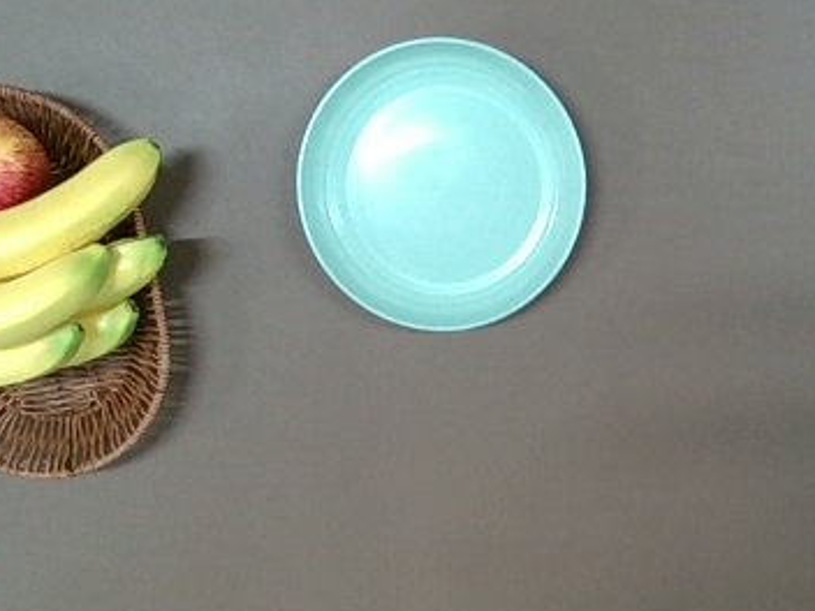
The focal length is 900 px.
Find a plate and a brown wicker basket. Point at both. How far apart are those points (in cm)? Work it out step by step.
Plate: pixel (438, 158), depth ≈ 63.2 cm
Brown wicker basket: pixel (75, 420), depth ≈ 67.0 cm
Offset across the image ≈ 33.3 cm
Depth offset = 67.0 - 63.2 = 3.8 cm
Distance = sqrt(offset across the image^2 + depth offset^2) = sqrt(33.3^2 + 3.8^2) = 33.5 cm
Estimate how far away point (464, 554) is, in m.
0.698
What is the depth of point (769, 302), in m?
0.653
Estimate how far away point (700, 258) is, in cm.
64.7
